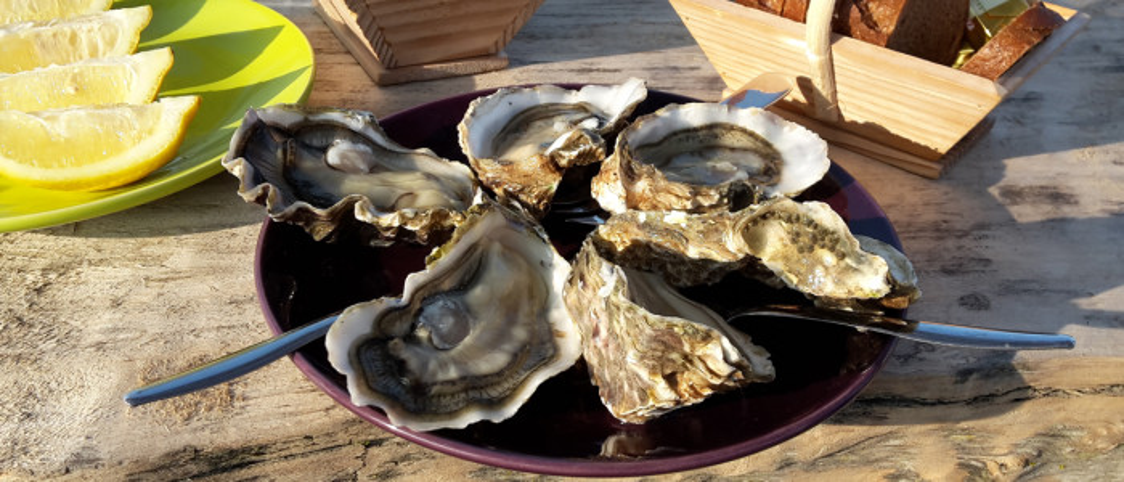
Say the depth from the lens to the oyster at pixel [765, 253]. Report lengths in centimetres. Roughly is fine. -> 48 centimetres
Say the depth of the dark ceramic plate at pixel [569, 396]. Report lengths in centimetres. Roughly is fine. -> 48 centimetres
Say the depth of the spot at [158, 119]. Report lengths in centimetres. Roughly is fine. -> 62 centimetres
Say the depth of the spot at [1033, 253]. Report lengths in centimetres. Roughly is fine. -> 61 centimetres
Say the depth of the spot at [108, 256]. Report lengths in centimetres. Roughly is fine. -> 59 centimetres
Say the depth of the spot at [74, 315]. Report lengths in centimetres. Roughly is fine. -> 56 centimetres
